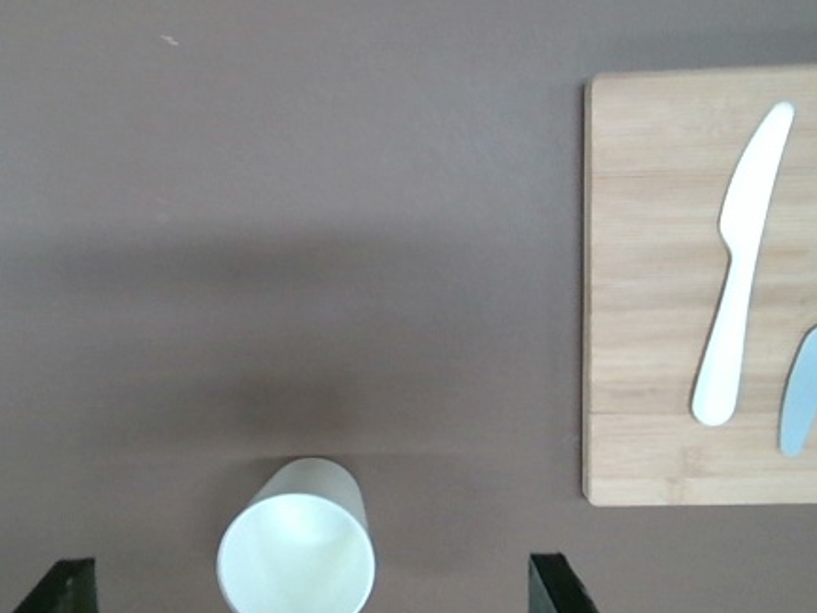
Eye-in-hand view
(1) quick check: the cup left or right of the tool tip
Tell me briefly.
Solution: From what I can see, left.
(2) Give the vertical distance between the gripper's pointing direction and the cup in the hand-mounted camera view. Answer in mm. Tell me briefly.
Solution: About 123mm down.
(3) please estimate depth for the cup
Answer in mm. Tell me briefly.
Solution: 386mm.
